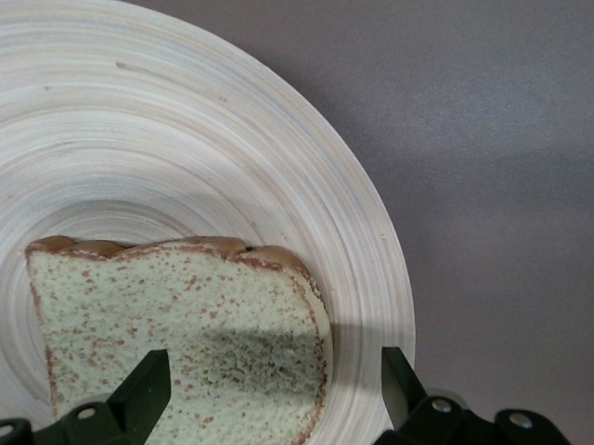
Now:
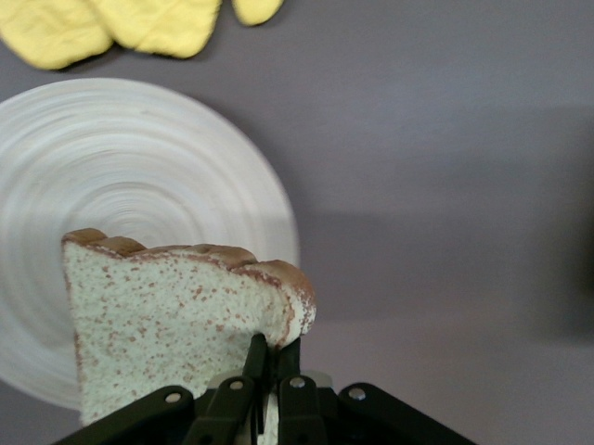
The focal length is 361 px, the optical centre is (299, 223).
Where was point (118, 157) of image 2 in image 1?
[79, 158]
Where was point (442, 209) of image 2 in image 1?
out of view
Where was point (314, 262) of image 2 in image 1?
[439, 339]
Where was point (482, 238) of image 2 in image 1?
out of view
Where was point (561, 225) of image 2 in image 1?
out of view
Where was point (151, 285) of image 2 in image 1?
moved
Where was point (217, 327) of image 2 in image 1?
moved
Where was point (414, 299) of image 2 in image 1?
out of view
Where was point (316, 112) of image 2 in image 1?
[444, 57]
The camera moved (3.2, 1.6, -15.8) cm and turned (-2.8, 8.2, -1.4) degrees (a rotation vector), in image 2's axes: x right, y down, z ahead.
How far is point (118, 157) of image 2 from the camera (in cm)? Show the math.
In image 1: (79, 158)
Lens distortion: small
Corrected for the turn = (79, 158) rotated by (2.8, -8.2, 1.4) degrees = (0, 125)
Disparity in x = 0 - 118 = -118 px
Pixels from centre = 0 - 299 = -299 px
Depth = (focal length · move right - pixels from centre · move ahead) / disparity = (361 · 3.2 - (-299) · (-15.8)) / (-118) = (1155.2 - 4724.2) / (-118) = -3569 / (-118) = 30.2 cm
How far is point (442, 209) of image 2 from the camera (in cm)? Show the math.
In image 1: out of view, so can't triangulate
Estimated depth ≈ 36.9 cm
